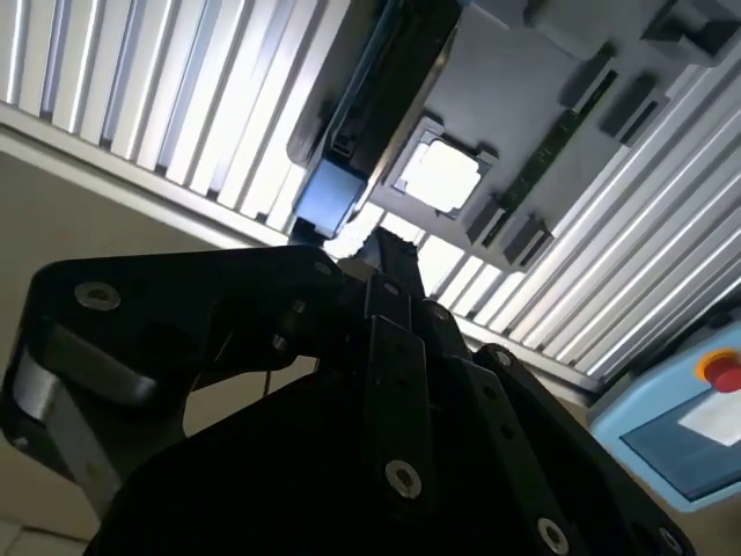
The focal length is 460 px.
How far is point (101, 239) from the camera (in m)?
0.366
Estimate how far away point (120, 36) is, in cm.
28.9
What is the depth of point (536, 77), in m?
0.295
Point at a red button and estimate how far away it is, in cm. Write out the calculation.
Pixel: (724, 370)
Edge pixels: (723, 357), (723, 392)
Size in pixels = 392 - 357 = 35 px
Real size ≈ 2.8 cm
Depth = focal length · real size / size in pixels = 460 · 2.8 / 35 = 36.8 cm
